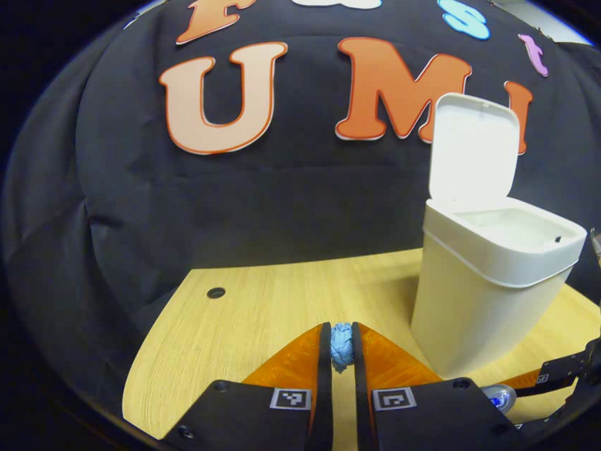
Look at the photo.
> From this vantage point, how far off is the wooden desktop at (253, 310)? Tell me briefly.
Looks like 0.396 metres.
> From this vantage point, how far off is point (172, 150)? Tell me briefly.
Looks like 0.380 metres.
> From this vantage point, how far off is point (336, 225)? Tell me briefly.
Looks like 0.468 metres.
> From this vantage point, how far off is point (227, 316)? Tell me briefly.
Looks like 0.384 metres.
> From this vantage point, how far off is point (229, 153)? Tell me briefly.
Looks like 0.390 metres.
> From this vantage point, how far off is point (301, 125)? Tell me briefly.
Looks like 0.369 metres.
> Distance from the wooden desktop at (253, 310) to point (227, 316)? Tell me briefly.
About 0.053 metres apart.
